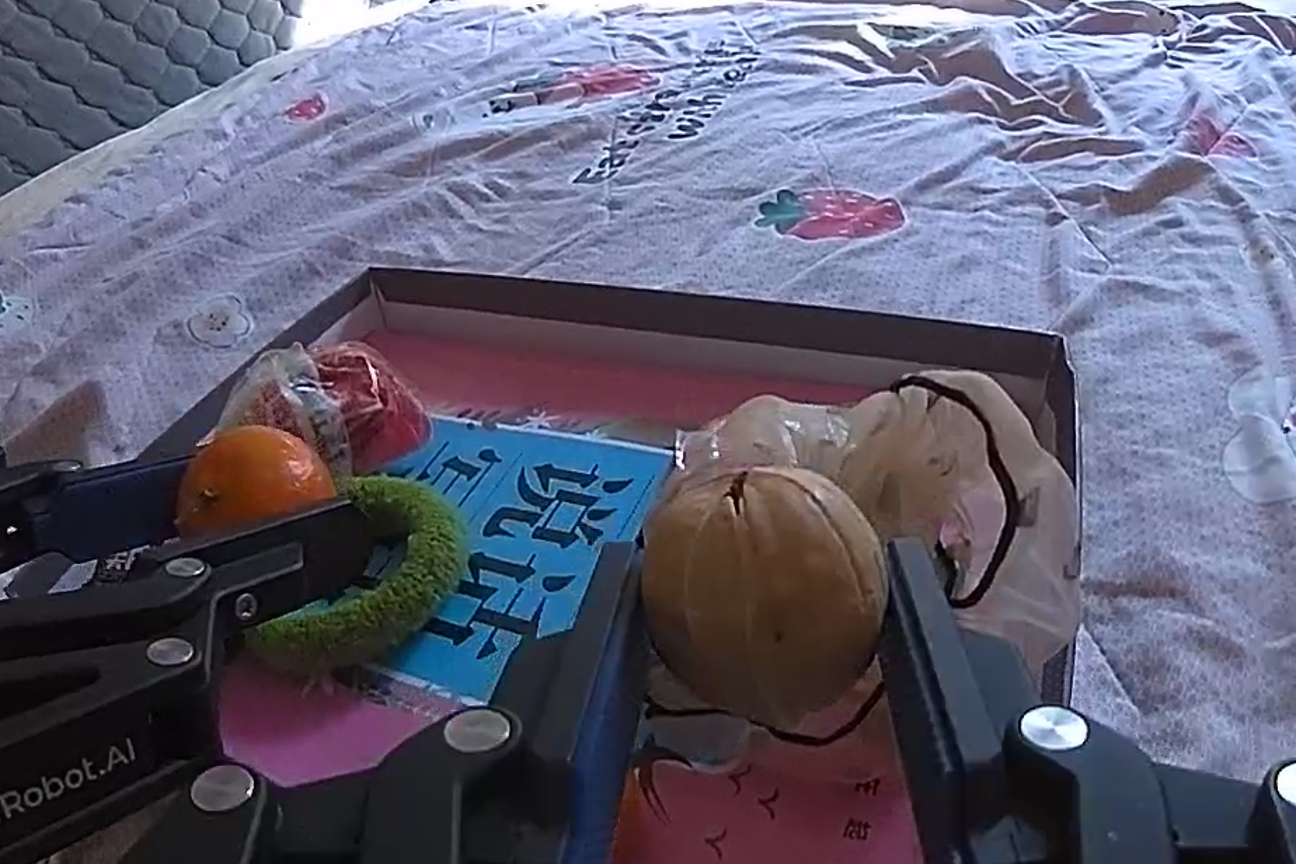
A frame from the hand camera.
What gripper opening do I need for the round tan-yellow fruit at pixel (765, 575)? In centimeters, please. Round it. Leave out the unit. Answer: 3
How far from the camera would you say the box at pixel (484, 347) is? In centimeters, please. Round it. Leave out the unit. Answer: 35
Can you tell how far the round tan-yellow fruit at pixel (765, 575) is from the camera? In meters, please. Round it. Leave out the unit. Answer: 0.10
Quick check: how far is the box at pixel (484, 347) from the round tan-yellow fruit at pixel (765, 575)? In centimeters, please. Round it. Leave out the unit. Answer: 28
